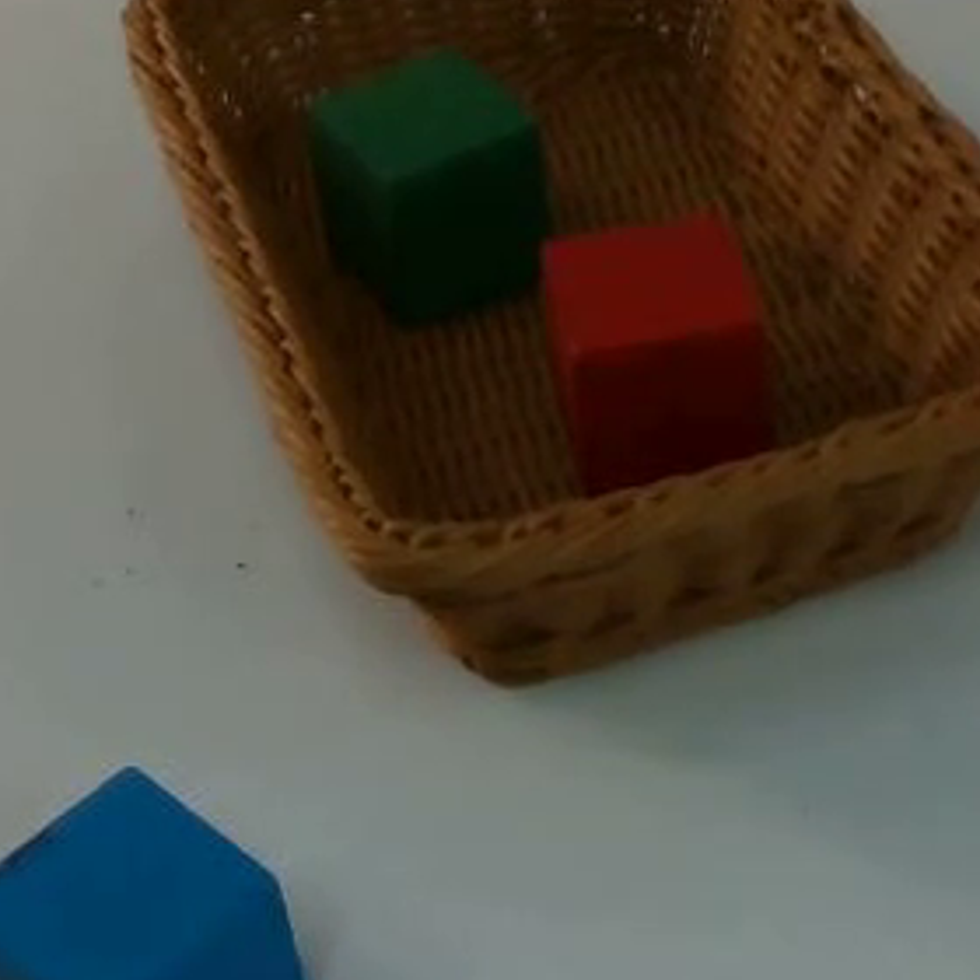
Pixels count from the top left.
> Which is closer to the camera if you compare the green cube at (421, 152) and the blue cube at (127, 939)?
the blue cube
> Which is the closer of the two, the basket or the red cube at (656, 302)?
the red cube
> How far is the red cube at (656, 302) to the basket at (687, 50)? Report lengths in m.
0.187 m
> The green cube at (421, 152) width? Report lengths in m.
0.065 m
